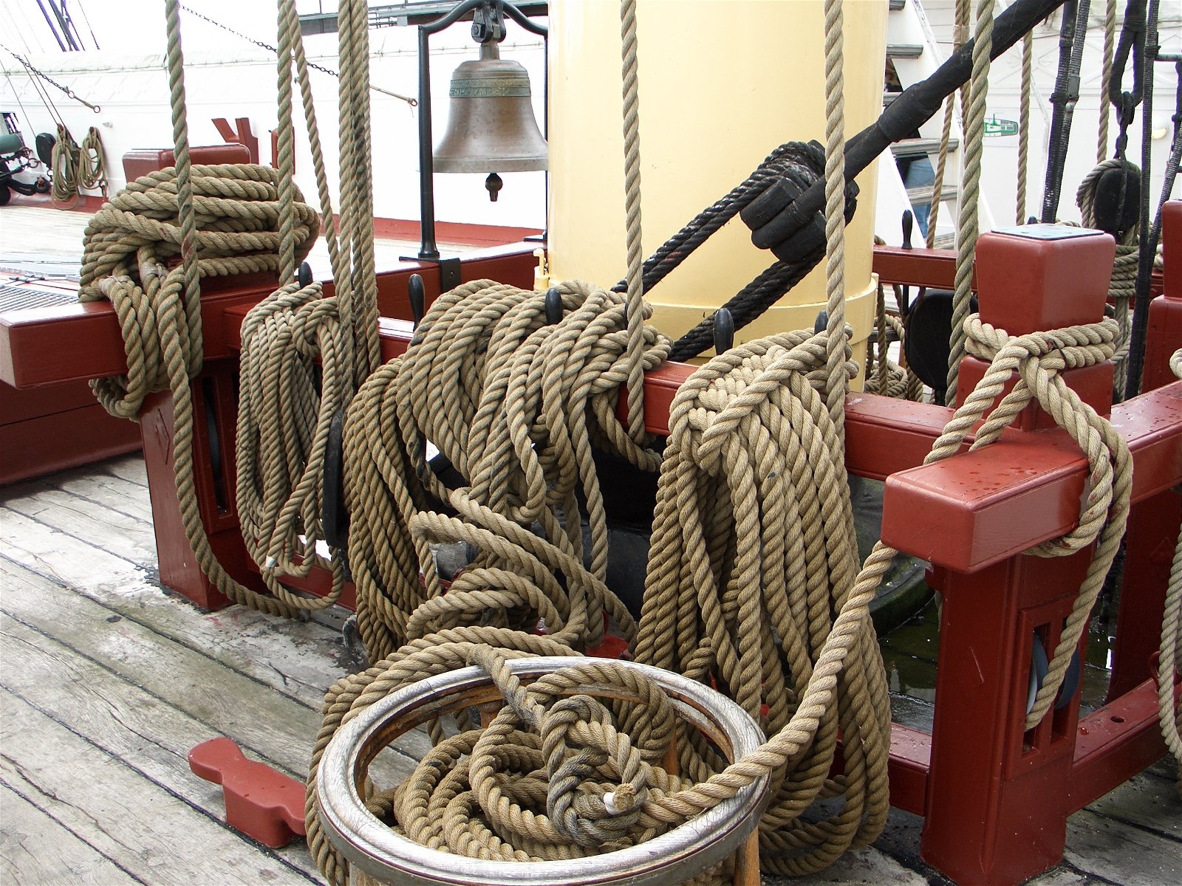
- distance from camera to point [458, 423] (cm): 309.8
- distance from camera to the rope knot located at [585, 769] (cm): 238.3
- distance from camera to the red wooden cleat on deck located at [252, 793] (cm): 297.9
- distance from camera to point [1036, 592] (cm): 264.9
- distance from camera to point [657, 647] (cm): 286.6
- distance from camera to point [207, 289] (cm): 372.4
